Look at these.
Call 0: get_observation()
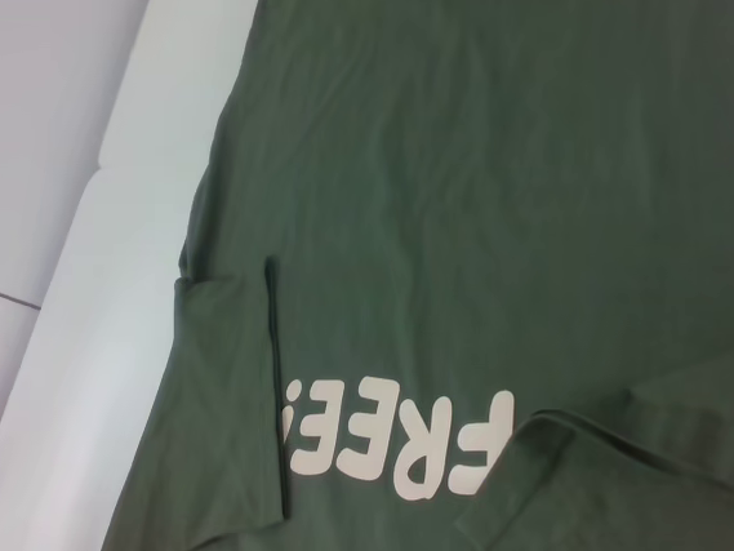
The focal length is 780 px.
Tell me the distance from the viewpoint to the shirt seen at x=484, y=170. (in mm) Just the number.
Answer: 415
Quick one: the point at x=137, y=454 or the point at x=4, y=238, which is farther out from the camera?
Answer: point at x=4, y=238
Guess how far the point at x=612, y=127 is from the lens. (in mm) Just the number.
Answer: 365
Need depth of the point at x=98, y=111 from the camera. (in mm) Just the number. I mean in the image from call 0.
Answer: 881
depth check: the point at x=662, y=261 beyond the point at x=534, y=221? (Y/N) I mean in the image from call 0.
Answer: N.
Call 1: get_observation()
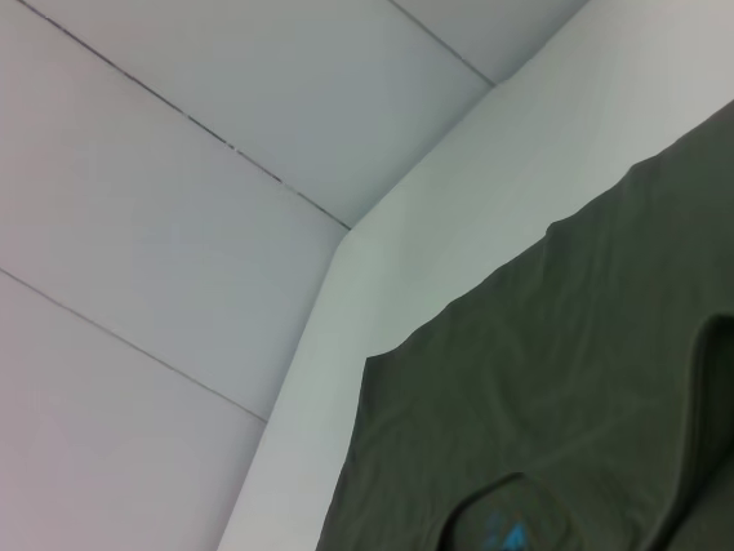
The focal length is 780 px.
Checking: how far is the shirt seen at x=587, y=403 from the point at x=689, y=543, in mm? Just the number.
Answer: 130
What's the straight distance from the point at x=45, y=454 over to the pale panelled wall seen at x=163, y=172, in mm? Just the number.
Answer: 443
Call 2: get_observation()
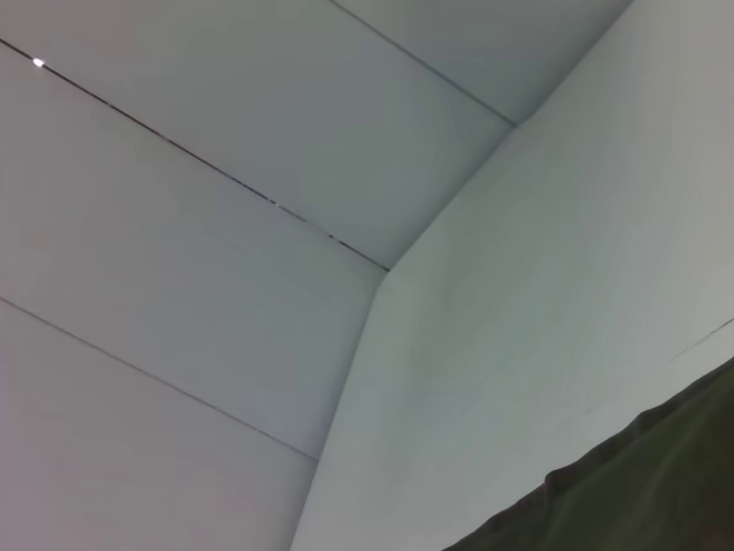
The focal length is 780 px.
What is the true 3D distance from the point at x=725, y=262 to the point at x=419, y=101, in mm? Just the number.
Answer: 676
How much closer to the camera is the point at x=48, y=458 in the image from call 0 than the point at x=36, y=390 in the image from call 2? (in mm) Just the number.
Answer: 307
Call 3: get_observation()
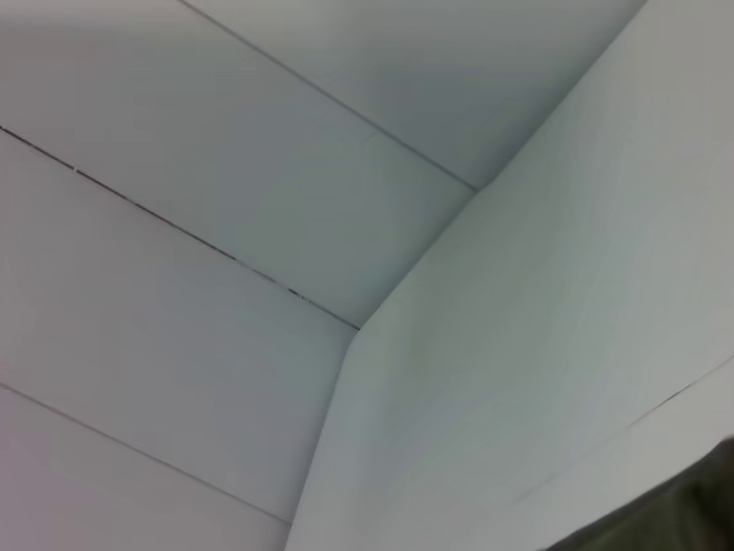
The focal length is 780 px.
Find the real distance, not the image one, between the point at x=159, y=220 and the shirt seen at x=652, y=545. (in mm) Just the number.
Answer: 1037
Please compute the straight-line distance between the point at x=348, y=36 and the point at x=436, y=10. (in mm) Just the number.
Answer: 119
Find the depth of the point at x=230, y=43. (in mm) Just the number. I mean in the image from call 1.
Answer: 1098
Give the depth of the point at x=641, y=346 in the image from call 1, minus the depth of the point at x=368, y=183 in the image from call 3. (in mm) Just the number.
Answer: -700
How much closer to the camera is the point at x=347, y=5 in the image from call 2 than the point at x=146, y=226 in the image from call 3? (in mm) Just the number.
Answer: 260
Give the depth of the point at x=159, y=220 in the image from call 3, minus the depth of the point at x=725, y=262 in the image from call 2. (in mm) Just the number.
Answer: 825
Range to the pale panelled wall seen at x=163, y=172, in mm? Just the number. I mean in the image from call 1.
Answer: 1161
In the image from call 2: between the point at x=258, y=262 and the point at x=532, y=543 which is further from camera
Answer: point at x=258, y=262
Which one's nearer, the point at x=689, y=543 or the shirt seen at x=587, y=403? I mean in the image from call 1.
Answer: point at x=689, y=543
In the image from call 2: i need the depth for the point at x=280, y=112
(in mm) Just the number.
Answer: 1165
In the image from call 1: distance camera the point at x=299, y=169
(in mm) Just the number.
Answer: 1229
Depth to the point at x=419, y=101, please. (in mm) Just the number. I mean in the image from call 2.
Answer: 1090
